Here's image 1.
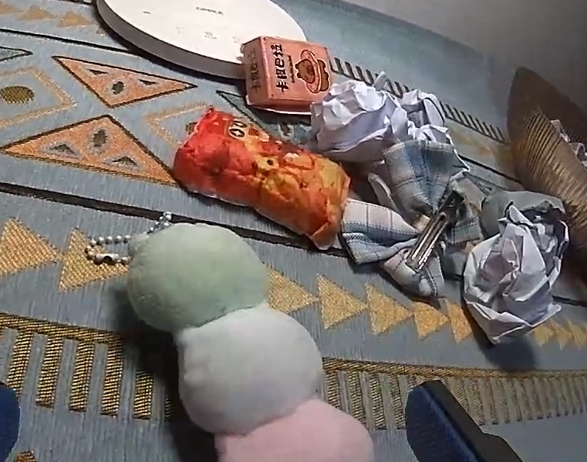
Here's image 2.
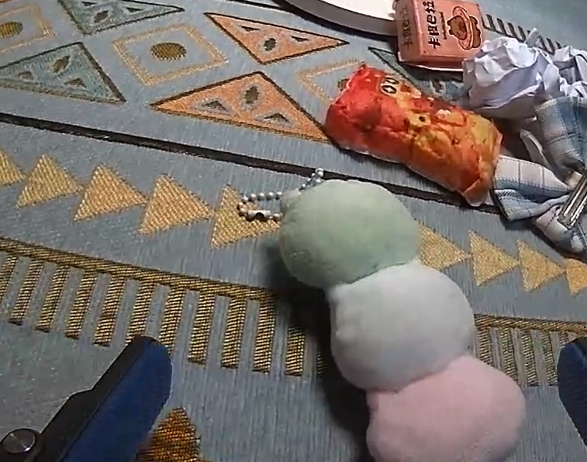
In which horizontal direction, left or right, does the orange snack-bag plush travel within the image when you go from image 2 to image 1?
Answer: left
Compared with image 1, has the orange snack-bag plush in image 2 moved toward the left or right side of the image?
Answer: right
